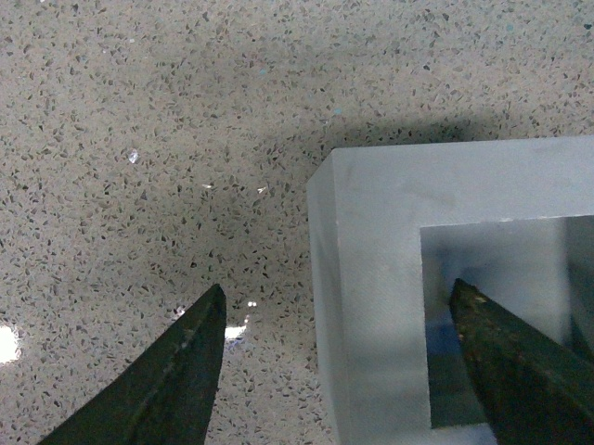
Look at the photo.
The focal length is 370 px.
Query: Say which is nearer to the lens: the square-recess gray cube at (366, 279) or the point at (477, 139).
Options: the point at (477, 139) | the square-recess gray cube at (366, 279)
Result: the square-recess gray cube at (366, 279)
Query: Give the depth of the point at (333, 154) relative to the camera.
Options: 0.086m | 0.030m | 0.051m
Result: 0.086m
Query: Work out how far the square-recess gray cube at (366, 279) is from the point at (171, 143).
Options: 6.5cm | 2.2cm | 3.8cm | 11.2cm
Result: 11.2cm
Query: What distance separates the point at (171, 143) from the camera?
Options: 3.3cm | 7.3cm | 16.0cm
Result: 16.0cm
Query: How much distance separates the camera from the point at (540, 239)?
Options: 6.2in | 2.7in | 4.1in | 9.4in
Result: 4.1in
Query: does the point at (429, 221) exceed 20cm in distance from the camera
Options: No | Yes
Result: No
